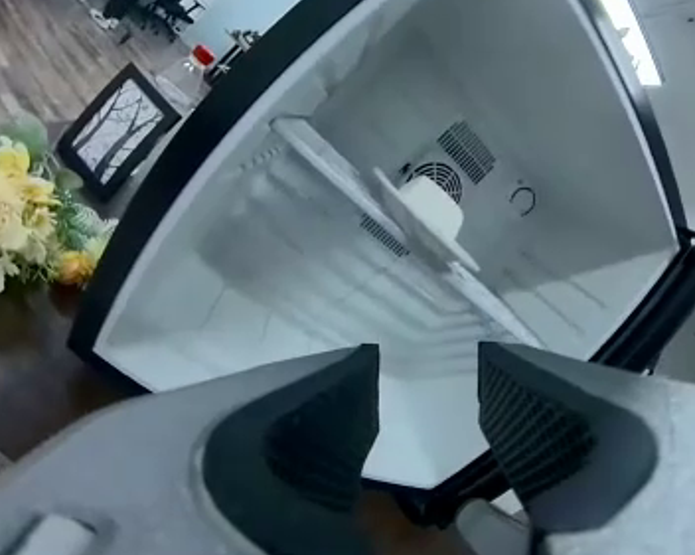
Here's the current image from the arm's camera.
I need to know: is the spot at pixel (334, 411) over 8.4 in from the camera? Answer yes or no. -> No
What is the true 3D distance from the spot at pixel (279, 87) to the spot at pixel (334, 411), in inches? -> Approximately 5.8 in.
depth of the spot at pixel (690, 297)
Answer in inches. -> The camera is 7.6 in from the spot at pixel (690, 297).
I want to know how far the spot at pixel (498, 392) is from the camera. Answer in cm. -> Estimated at 9.6 cm.
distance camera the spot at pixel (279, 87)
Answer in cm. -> 13.6 cm from the camera.
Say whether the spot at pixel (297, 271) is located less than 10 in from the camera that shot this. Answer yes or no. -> No
